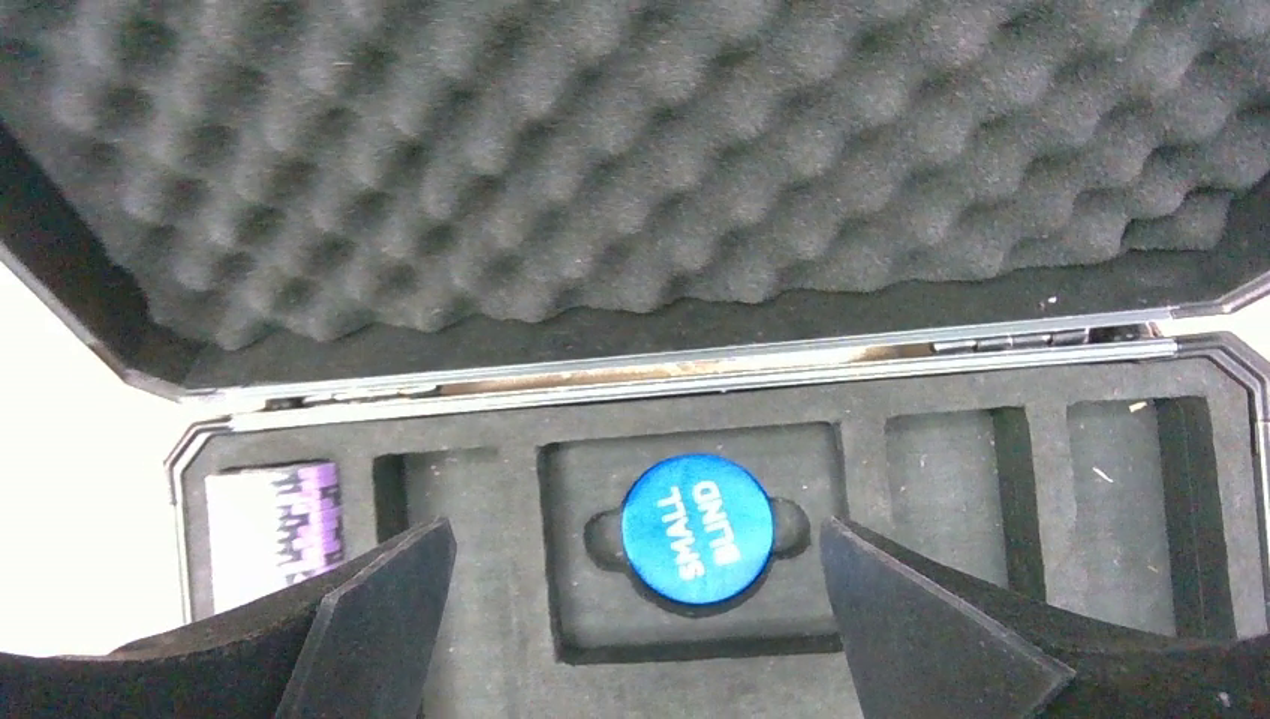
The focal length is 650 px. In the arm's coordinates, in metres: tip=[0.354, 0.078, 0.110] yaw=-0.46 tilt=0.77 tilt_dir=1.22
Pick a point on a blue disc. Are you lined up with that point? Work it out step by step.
Blue disc: at (698, 528)
Where the gripper would land, going straight down: (657, 486)
Offset right in the image ≈ 0.013 m
Offset up in the image ≈ -0.013 m
Image right, in the arm's axes = (cos(yaw), sin(yaw)) = (cos(-0.46), sin(-0.46)) = (0.896, -0.444)
Image up, in the arm's axes = (-sin(yaw), cos(yaw)) = (0.444, 0.896)
Move = offset right × image right + offset up × image up = 0.013 × (0.896, -0.444) + (-0.013) × (0.444, 0.896) = (0.006, -0.017) m
Goal = tip + move = (0.354, 0.078) + (0.006, -0.017) = (0.360, 0.061) m
Distance to move = √(0.006² + (-0.017)²) = 0.018 m
Lined up (within 0.02 m)? 0.018 < 0.02, so yes
